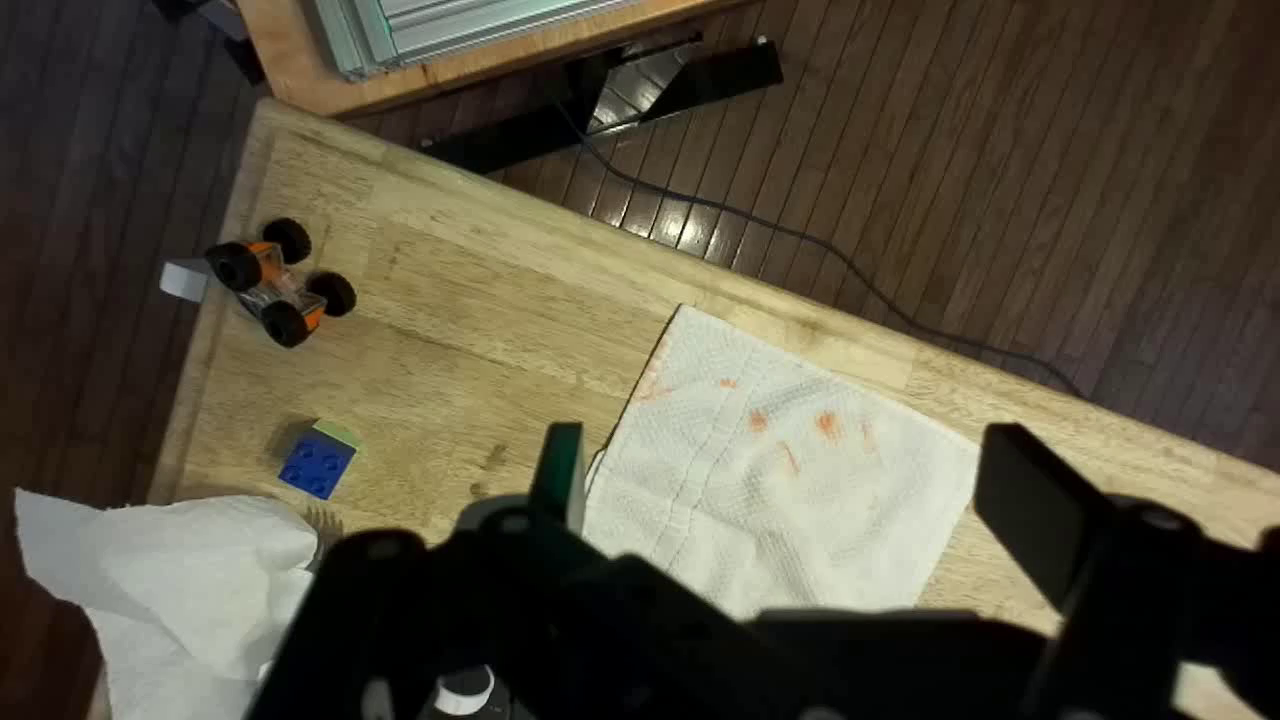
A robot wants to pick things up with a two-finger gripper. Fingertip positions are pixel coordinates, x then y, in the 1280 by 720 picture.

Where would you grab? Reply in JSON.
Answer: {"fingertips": [[215, 234], [318, 348]]}

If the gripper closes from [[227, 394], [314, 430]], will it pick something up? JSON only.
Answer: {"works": false, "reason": "finger_hits_object"}

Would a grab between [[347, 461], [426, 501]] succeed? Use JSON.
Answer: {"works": false, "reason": "finger_hits_object"}

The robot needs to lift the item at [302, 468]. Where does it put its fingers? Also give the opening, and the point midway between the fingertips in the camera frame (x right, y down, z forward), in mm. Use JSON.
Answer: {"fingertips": [[288, 435], [363, 475]], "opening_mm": 53, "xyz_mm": [-205, 59, 474]}

